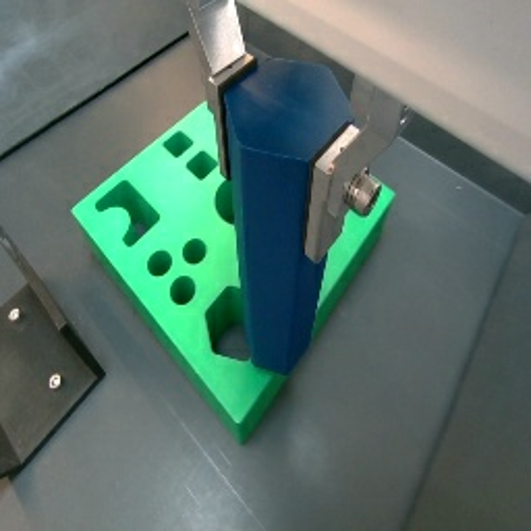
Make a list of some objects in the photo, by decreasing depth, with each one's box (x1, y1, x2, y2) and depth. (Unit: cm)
- black metal plate: [0, 0, 187, 158], 45.2 cm
- green block with holes: [73, 104, 394, 442], 31.0 cm
- black metal plate: [0, 286, 104, 477], 28.9 cm

